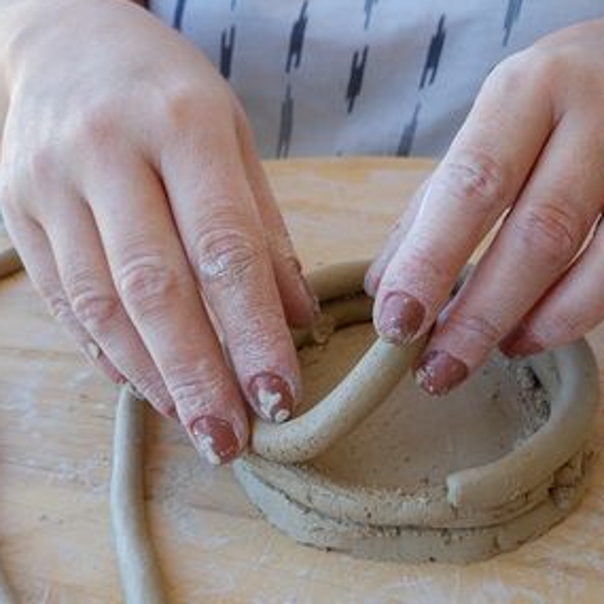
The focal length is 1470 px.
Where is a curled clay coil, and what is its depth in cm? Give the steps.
Position in the image: (433, 505)
Opposite edges: (242, 458), (585, 458)
Size in the image = 585 − 242 = 343 px
True size ≈ 10.3 cm
Distance = focal length × true size / size in the image = 1470 × 10.3 / 343 = 44.1 cm
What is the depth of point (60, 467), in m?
0.470
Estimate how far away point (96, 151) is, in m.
0.427
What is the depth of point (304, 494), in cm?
44.0
